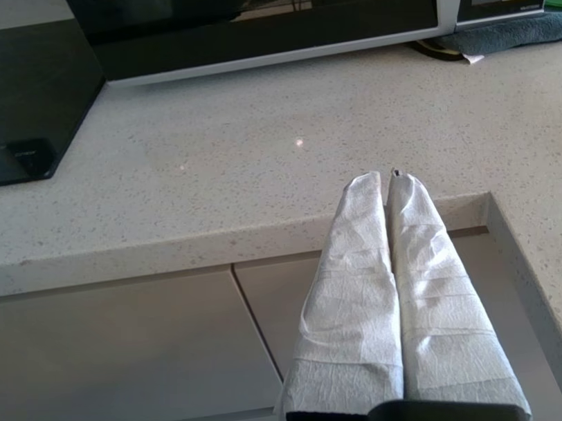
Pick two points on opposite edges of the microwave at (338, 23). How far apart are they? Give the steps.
Actual size ~ 42.0 cm
Edge pixels: (78, 23), (484, 23)
Size in the image = 484 - 78 = 406 px
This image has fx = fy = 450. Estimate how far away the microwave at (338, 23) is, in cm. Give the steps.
Depth = focal length * actual size / size in the image = 450 * 42.0 / 406 = 46.6 cm
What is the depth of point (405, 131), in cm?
42.3
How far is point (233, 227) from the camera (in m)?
0.353
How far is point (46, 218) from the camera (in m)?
0.391
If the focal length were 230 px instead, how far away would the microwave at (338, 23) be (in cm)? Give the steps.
Depth = focal length * actual size / size in the image = 230 * 42.0 / 406 = 23.8 cm
